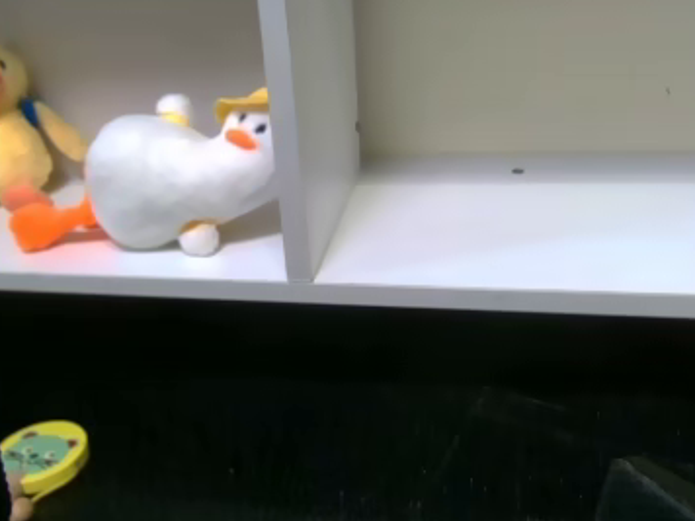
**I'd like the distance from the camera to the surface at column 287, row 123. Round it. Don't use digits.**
Twenty-nine centimetres.

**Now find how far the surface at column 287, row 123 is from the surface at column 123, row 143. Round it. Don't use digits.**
Ten centimetres.

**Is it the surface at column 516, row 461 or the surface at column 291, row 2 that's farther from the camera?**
The surface at column 516, row 461.

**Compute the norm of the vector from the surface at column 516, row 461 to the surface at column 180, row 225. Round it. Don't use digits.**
Twenty-one centimetres.

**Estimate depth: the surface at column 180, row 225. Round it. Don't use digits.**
Thirty-four centimetres.

